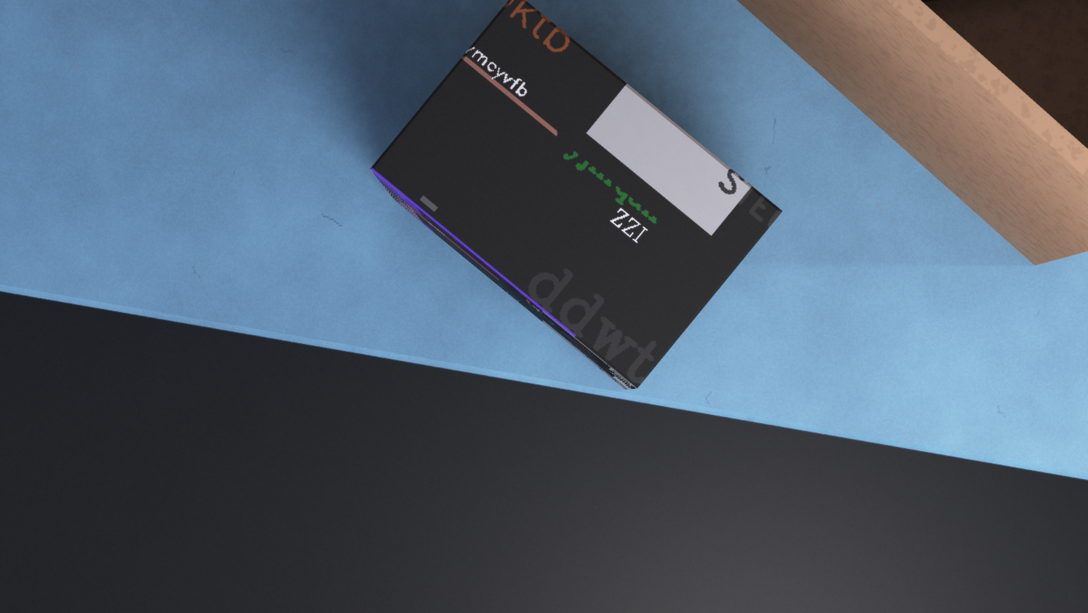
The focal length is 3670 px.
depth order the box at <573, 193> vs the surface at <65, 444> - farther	the surface at <65, 444>
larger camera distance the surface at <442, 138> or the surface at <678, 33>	the surface at <678, 33>
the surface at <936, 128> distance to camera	41.7 inches
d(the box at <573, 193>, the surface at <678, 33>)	6.9 inches
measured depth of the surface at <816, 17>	41.5 inches
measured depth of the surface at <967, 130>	40.0 inches
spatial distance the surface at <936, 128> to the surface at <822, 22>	1.8 inches
